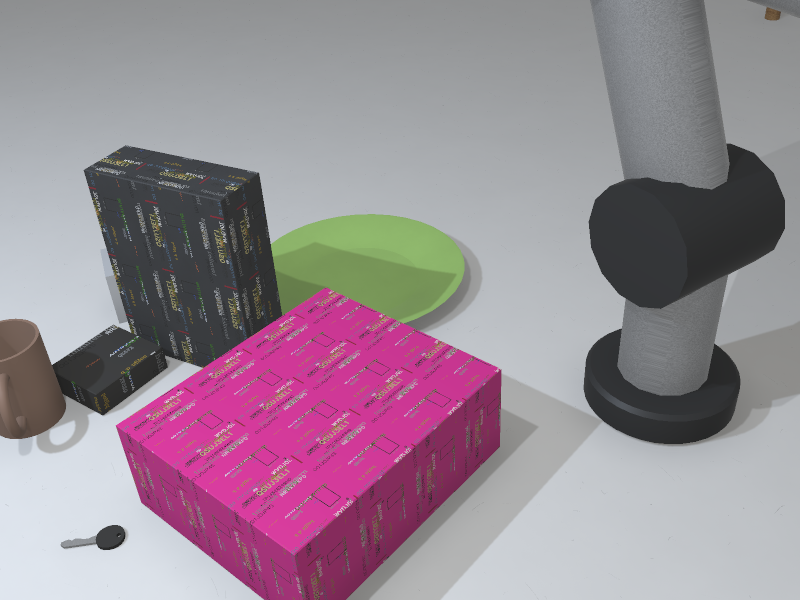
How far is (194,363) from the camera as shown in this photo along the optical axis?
2.906 ft

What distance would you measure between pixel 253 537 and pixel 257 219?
0.307m

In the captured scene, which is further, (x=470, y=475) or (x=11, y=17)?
(x=11, y=17)

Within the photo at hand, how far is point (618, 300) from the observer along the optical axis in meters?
0.943

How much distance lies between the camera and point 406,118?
1376 millimetres

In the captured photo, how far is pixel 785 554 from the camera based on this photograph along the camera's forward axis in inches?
26.02

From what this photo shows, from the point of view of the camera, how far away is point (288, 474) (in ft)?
2.069

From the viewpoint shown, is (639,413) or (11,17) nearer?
(639,413)

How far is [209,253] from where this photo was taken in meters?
0.780

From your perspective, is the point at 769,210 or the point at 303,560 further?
the point at 769,210

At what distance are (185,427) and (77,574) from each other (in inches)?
5.72

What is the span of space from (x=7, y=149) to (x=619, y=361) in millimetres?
1043

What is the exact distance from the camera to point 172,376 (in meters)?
0.875

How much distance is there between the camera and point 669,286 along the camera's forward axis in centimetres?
66.6

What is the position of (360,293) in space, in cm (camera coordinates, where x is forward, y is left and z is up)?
(97.2, 4.5, 0.7)

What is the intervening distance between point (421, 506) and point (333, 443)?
0.096 m

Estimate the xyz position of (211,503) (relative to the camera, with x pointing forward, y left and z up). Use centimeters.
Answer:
(62.7, 13.8, -14.9)
